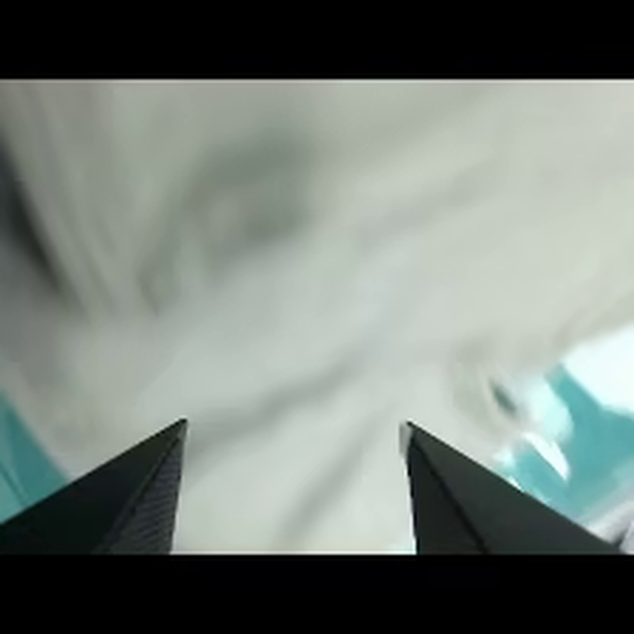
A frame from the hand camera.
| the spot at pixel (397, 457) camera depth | 36.5 centimetres |
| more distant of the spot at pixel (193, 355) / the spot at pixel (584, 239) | The spot at pixel (584, 239) |
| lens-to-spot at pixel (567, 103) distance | 28.7 centimetres |
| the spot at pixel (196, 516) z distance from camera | 29.6 centimetres |
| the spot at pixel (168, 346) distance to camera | 23.8 centimetres |
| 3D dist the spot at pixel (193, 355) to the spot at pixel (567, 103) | 18.8 centimetres |
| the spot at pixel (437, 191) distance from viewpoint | 27.0 centimetres |
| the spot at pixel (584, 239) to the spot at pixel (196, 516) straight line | 23.9 centimetres |
